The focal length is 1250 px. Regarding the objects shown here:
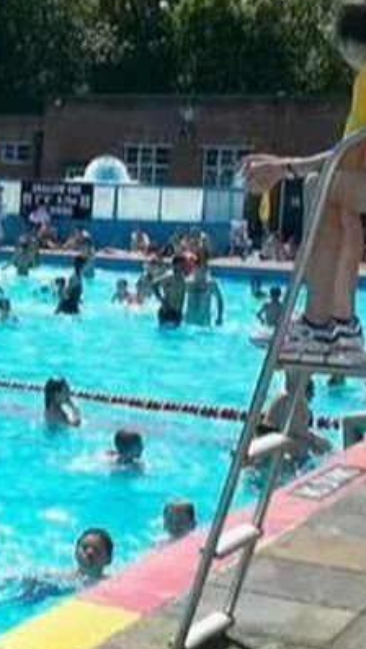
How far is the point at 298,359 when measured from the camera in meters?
4.14

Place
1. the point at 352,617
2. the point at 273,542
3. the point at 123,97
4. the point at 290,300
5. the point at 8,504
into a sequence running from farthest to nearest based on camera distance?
the point at 123,97 > the point at 8,504 > the point at 273,542 > the point at 352,617 > the point at 290,300

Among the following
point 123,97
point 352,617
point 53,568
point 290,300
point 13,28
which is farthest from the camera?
point 13,28

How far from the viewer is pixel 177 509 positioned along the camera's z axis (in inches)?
362

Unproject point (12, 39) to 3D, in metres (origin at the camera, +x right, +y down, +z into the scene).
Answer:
(-7.60, -12.70, 56.22)

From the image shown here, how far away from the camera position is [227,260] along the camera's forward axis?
35.2 metres

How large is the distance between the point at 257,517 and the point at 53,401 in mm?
9312

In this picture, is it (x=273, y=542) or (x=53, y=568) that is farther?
(x=53, y=568)

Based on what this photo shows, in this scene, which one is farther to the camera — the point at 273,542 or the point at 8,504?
the point at 8,504

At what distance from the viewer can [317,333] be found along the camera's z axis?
13.7 ft

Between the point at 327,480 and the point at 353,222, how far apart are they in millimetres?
3370

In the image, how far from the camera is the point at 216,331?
75.1 feet

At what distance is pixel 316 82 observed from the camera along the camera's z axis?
54.3 meters

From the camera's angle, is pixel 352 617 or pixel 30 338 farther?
pixel 30 338

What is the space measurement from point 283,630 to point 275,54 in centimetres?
5162

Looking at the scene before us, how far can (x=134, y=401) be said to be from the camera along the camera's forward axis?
1552 centimetres

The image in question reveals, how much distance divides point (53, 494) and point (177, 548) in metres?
6.18

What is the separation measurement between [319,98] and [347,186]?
39.7m

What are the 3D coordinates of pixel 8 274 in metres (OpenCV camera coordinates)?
(-4.40, -1.26, 31.87)

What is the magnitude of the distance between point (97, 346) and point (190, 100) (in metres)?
25.6

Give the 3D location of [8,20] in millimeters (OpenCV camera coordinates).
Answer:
(-7713, -13521, 56012)

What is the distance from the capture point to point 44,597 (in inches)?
343

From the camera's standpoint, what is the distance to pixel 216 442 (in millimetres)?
13959
